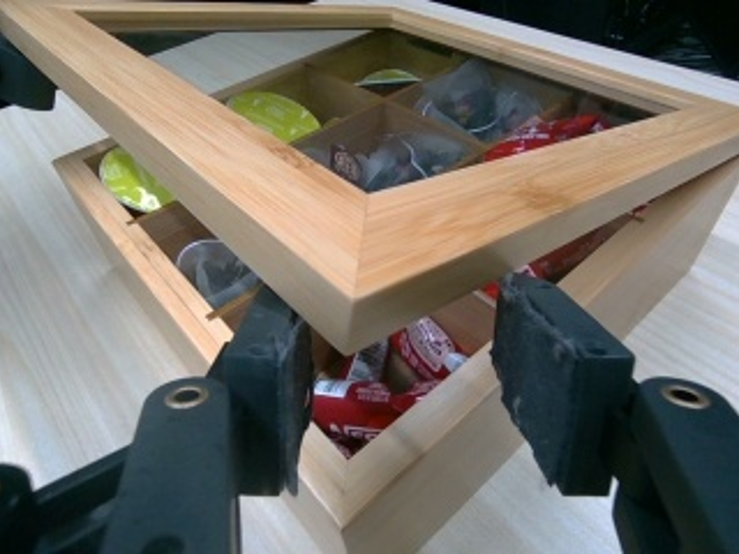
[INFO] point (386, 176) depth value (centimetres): 23.0
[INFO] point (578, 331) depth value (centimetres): 7.5
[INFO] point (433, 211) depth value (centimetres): 9.2
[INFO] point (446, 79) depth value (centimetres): 27.6
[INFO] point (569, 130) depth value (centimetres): 23.3
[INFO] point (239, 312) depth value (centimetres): 16.8
